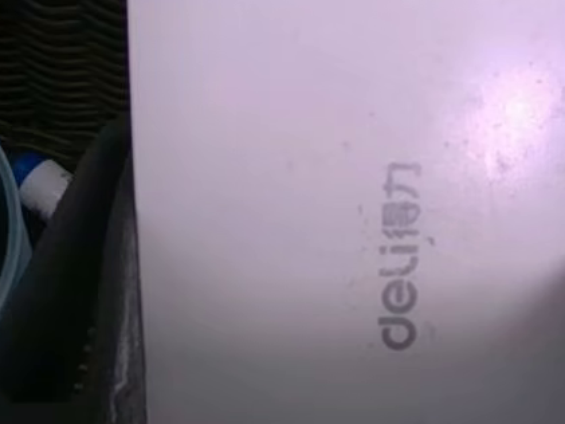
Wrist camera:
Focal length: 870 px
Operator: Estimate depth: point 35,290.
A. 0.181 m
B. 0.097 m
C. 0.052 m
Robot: B. 0.097 m
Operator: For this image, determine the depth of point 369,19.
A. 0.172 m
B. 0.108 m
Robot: B. 0.108 m
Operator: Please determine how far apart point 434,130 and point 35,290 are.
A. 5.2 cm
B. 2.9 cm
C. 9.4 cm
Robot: A. 5.2 cm
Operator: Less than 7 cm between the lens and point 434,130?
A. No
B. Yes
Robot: A. No
